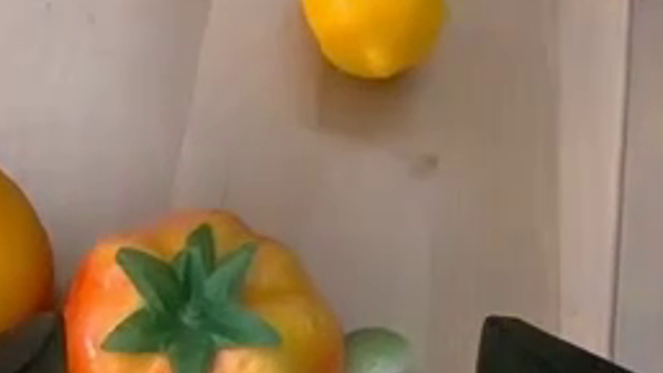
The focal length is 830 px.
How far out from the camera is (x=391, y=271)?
30.0cm

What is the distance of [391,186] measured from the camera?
0.315m

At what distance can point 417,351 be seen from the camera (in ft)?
0.951

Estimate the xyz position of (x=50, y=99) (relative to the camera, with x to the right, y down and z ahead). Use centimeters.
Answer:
(-10.5, -3.3, 29.9)

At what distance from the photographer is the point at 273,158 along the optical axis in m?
0.309

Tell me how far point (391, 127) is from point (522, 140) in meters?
0.052

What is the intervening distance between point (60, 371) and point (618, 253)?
26.3 centimetres

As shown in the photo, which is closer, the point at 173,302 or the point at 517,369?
the point at 517,369

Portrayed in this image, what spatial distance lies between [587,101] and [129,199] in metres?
0.186

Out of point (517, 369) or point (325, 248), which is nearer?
point (517, 369)

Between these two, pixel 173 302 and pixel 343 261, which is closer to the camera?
pixel 173 302

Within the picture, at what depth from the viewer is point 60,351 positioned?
3.91 inches

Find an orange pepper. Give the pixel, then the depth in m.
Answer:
(199, 348), 0.210 m

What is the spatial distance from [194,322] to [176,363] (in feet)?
0.038

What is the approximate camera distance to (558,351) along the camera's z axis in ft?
0.324

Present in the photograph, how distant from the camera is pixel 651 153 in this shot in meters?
0.346

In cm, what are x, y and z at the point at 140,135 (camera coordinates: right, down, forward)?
(-7.1, -1.9, 30.1)

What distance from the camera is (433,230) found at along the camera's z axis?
31.1 cm
